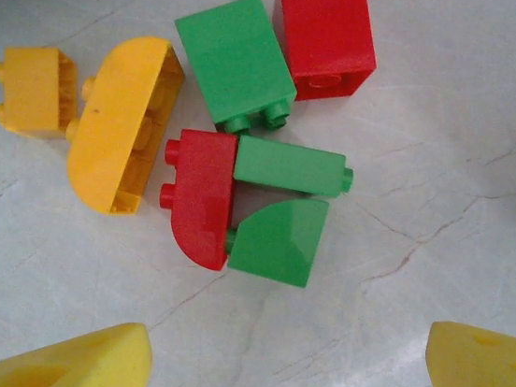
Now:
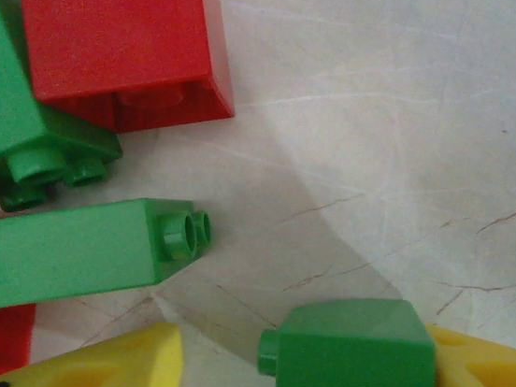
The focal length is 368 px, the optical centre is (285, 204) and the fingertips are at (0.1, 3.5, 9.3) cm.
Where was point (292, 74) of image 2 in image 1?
[383, 72]
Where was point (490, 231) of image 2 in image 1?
[491, 164]
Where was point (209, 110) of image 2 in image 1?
[345, 90]
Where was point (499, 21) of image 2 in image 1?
[494, 48]
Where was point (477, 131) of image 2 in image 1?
[483, 109]
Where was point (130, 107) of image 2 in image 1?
[308, 85]
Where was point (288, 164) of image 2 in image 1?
[382, 124]
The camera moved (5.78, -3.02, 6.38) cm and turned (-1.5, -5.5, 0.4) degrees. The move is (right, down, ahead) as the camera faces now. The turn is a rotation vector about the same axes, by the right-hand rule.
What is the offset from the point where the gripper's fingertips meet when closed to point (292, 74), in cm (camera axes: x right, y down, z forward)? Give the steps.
Same point in image 1: (383, 72)
Lens distortion: small
With the camera's turn undone = (383, 72) rotated by (1.5, 5.5, -0.4) degrees = (422, 56)
Shift in x = 422 - 292 = 130 px
Pixels from centre = 422 - 285 = 137 px
Depth = (focal length * move right - pixels from centre * move ahead) / shift = (368 * 5.78 - 137 * 6.38) / 130 = (2127.04 - 874.06) / 130 = 1252.98 / 130 = 9.6 cm
Right of the camera = (x - centre x) * depth / focal length = (292 - 285) * 9.6 / 368 = 0.2 cm
Down from the camera = (y - centre y) * depth / focal length = (74 - 204) * 9.6 / 368 = -3.4 cm
From the fingertips = (right, down, depth) - fingertips = (0.2, -3.4, 9.6) - (0.1, 3.5, 9.3) = (0.1, -6.9, 0.3) cm
Between the fingers? no
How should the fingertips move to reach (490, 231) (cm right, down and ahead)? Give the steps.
Same point in image 1: (491, 164)
Lens distortion: small
With the camera's turn undone = (491, 164) rotated by (1.5, 5.5, -0.4) degrees = (541, 150)
Shift in y = 150 - 231 = -81 px
Pixels from centre = 150 - 204 = -54 px
Depth = (focal length * move down - pixels from centre * move ahead) / shift = (368 * (-3.02) - (-54) * 6.38) / (-81) = (-1111.36 - (-344.52)) / (-81) = -766.84 / (-81) = 9.5 cm
Right of the camera = (x - centre x) * depth / focal length = (490 - 285) * 9.5 / 368 = 5.3 cm
Down from the camera = (y - centre y) * depth / focal length = (231 - 204) * 9.5 / 368 = 0.7 cm
From the fingertips = (right, down, depth) - fingertips = (5.3, 0.7, 9.5) - (0.1, 3.5, 9.3) = (5.2, -2.8, 0.2) cm
Between the fingers? no
